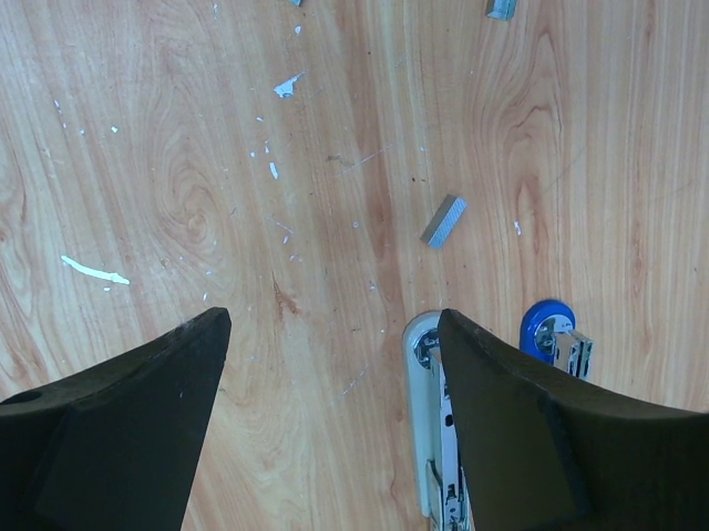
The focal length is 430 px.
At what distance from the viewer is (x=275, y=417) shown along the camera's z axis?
26.8 cm

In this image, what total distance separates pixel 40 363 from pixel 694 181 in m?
0.42

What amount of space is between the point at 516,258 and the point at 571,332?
0.06 m

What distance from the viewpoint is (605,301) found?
0.30 metres

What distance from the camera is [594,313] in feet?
0.98

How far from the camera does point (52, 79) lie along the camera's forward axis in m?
0.20

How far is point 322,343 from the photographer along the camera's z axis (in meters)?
0.26

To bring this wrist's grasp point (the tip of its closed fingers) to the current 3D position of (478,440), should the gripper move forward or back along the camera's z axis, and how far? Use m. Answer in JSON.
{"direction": "back", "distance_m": 0.043}

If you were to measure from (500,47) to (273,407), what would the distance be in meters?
0.25

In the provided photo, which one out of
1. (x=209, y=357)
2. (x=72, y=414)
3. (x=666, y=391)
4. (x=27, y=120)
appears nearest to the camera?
(x=72, y=414)

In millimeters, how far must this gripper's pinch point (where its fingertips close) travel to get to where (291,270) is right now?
102

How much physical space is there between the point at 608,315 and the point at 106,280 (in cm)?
32.0

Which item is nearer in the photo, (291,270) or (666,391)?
(291,270)

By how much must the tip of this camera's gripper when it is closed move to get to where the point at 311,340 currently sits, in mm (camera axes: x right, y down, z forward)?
(-17, 27, 110)

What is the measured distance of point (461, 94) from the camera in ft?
0.79

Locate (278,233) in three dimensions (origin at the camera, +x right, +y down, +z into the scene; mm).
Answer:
(-40, -16, 239)

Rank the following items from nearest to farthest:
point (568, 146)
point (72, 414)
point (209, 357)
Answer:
point (72, 414)
point (209, 357)
point (568, 146)

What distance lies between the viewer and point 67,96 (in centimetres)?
20.1

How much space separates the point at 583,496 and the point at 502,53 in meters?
0.24

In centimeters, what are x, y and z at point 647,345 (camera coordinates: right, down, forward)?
(21.9, 6.2, 31.5)

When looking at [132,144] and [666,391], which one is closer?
[132,144]

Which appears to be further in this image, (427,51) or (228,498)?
(228,498)

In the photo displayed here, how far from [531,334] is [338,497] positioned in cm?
17.1

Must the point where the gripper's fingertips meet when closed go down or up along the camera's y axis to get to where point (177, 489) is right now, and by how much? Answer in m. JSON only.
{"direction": "down", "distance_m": 0.037}

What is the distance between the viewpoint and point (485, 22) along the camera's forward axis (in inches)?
9.14

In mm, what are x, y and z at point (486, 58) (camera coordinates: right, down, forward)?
(75, -113, 237)

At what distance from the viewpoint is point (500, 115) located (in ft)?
0.81
